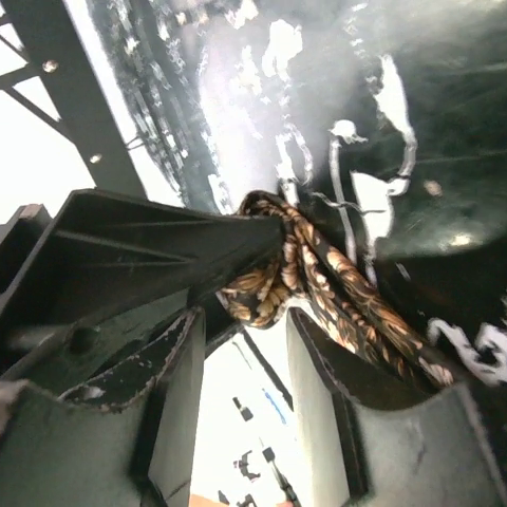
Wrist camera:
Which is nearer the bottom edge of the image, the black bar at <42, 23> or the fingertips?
The fingertips.
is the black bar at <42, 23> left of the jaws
Yes.
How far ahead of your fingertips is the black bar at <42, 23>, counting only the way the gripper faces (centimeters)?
30.1
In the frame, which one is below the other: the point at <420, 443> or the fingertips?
The point at <420, 443>.
